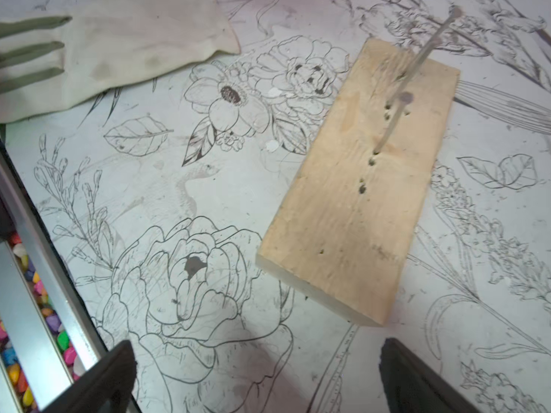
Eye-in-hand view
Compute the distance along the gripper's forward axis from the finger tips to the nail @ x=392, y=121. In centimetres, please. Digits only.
13

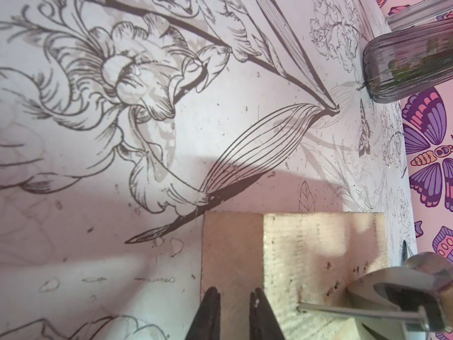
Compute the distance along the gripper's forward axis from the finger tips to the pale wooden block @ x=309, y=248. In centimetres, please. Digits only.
3

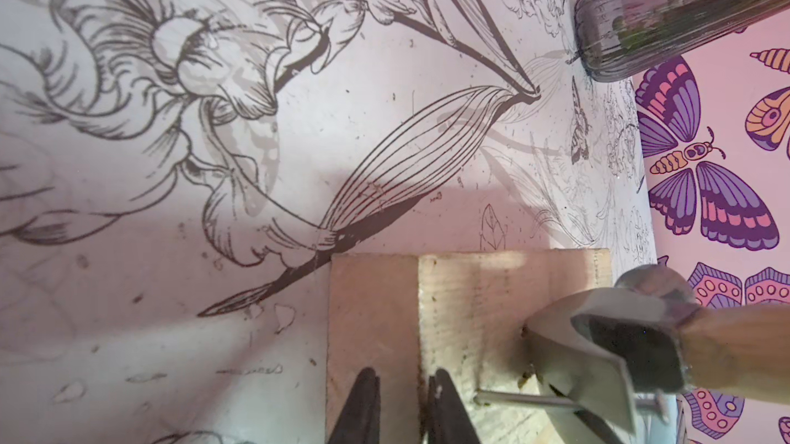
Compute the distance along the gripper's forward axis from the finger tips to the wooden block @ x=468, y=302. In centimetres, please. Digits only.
3

